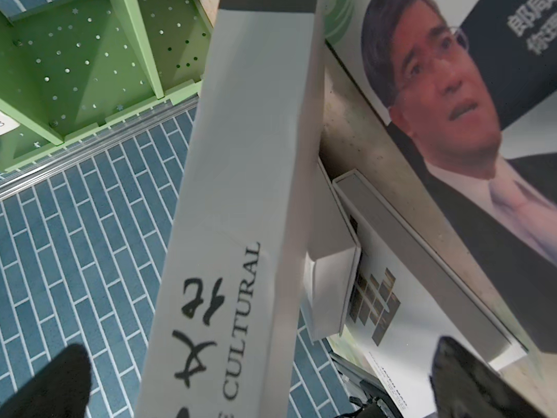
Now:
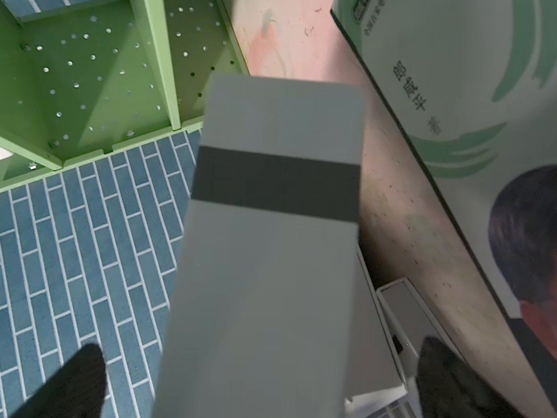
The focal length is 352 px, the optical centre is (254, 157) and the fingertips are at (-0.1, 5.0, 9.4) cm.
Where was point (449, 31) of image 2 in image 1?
out of view
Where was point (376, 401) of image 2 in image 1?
[342, 268]
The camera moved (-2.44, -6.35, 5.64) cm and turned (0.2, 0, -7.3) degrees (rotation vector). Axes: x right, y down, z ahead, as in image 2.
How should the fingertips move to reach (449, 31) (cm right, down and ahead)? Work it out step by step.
Match in image 1: out of view, so can't triangulate
Depth ≈ 12.3 cm
Right of the camera ≈ 6.8 cm
Down from the camera ≈ -4.2 cm
From the fingertips = (right, down, depth) - fingertips = (6.8, -4.2, 12.3) - (-0.1, 5.0, 9.4) = (6.9, -9.2, 2.9) cm
Between the fingers? no
